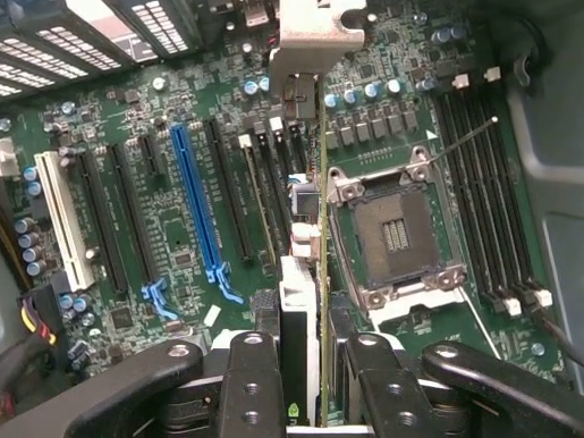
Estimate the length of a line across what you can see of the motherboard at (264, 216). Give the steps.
Actual size ≈ 31.7 cm
Edges: (28, 267), (518, 162)
Apparent size = √((518 - 28)² + (267 - 162)²) = 501 px
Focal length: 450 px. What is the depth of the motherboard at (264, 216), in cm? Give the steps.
Depth = focal length × actual size / apparent size = 450 × 31.7 / 501 = 28.5 cm
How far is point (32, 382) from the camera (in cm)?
23.8
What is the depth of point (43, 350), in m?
0.230
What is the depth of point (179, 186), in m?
0.282
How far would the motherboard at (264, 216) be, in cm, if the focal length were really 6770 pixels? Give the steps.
Depth = focal length × actual size / apparent size = 6770 × 31.7 / 501 = 428.4 cm
